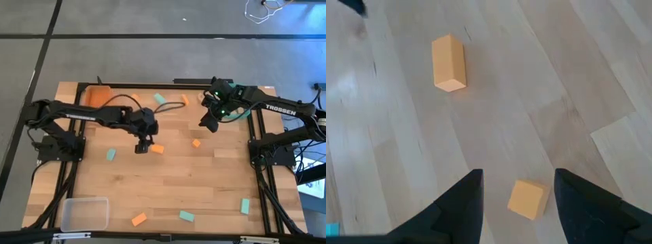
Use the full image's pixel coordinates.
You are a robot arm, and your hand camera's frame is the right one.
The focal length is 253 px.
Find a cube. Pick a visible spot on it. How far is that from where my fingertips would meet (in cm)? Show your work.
Where the fingertips would meet: pixel (521, 181), depth: about 10.9 cm
Cube: pixel (527, 197), depth: about 24.0 cm
Forward = object depth - fingertip depth = 24.0 - 10.9 = 13.1 cm
Right of the fingertips: about 1.9 cm
Down from the fingertips: about 3.8 cm
Total distance = sqrt(forward^2 + right^2 + down^2) = sqrt(13.1^2 + 1.9^2 + 3.8^2) = 13.8 cm
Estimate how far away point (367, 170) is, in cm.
37.8
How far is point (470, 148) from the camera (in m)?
0.307
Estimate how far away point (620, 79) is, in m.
0.246
